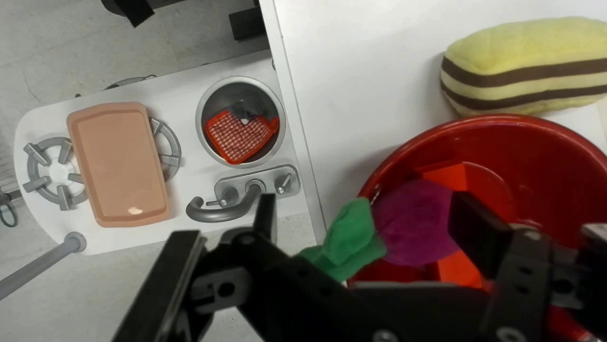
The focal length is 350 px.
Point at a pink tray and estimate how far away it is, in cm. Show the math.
Pixel: (118, 166)
Opposite edges: (103, 104), (136, 226)
Apparent span = sqrt((136 - 103)^2 + (226 - 104)^2) = 126 px
True span ≈ 22.6 cm
Depth = focal length * true span / apparent span = 350 * 22.6 / 126 = 62.8 cm
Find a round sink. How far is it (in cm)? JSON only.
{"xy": [202, 123], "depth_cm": 62.4}
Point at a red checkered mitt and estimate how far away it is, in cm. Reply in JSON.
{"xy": [239, 136], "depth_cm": 63.4}
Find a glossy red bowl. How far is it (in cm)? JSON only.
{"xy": [545, 166], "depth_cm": 19.7}
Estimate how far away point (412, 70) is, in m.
0.23
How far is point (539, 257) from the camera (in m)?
0.11
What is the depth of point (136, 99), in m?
0.62
